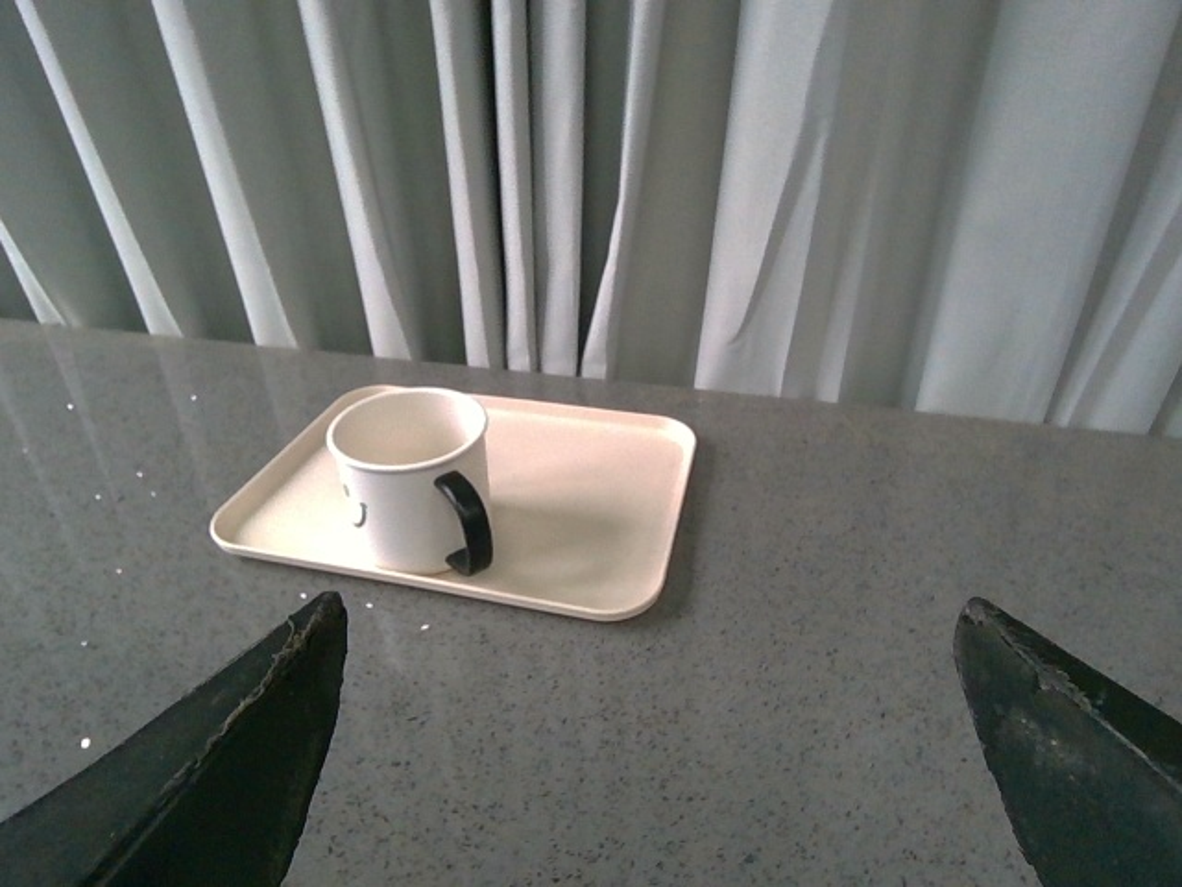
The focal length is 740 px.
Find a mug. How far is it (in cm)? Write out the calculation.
Pixel: (409, 448)
Edges: (405, 391), (413, 571)
Size in pixels = sqrt((413 - 405)^2 + (571 - 391)^2) = 180 px
Real size: about 11.8 cm
Distance = focal length * real size / size in pixels = 740 * 11.8 / 180 = 48.5 cm
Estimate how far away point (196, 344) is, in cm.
76.7
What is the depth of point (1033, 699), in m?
0.084
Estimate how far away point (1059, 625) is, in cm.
41.9
